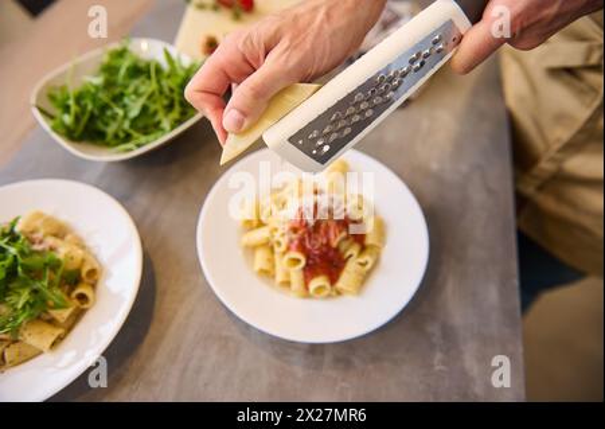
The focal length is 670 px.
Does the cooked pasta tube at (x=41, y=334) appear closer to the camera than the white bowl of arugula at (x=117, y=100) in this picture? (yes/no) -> yes
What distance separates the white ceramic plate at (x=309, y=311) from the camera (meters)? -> approx. 0.738 meters
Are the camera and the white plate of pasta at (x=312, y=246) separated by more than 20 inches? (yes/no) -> yes
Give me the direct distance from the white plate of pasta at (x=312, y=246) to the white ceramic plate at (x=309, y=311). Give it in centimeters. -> approx. 7.6 centimeters
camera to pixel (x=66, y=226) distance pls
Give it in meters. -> approx. 0.757 meters
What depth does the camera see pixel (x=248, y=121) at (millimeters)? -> approx. 626 millimeters
